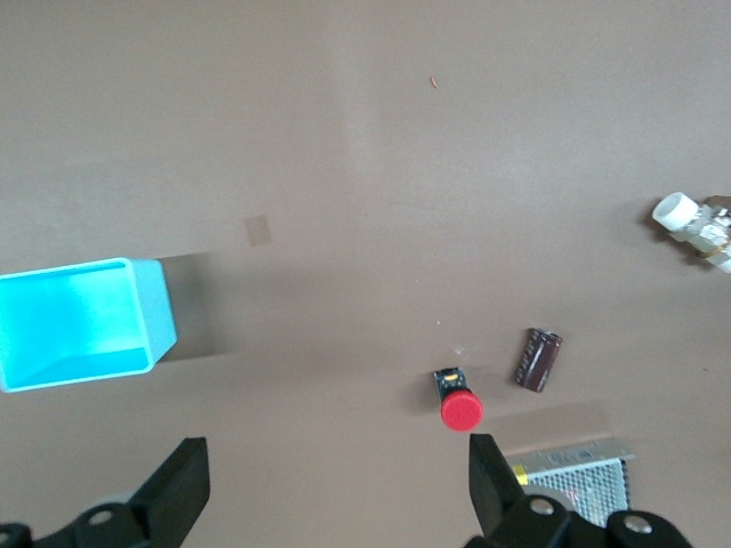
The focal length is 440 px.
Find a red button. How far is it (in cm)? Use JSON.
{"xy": [460, 405], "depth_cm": 40.6}
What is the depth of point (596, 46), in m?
0.43
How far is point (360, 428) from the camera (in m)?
0.49
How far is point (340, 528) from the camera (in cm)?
50.2
